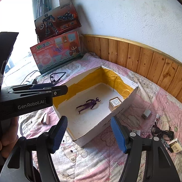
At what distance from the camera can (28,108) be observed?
7.1cm

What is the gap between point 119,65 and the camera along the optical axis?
26.14 inches

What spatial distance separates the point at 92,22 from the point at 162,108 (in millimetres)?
830

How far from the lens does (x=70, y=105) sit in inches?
16.11

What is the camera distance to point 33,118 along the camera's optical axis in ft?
1.190

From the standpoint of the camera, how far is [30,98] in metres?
0.072

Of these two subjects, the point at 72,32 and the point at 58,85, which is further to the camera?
the point at 72,32

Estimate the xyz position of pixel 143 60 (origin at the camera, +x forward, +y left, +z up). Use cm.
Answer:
(47.8, -35.2, 20.9)

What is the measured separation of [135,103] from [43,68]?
2.561 feet

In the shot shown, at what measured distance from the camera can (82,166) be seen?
0.689 ft

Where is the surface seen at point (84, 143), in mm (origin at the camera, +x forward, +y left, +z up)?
(244, 22, -170)

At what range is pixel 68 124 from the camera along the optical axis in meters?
0.336

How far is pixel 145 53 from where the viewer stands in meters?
0.438

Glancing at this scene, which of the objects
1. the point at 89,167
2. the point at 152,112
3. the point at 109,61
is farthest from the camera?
the point at 109,61

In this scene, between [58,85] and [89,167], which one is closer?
[89,167]

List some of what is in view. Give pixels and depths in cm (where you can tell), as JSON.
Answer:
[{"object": "white charger cube", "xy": [146, 113], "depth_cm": 32.0}, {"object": "tin", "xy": [115, 103], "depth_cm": 34.2}, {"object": "small cream carton", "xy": [176, 145]}]

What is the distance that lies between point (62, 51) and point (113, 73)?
597mm

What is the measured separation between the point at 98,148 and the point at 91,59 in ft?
2.285
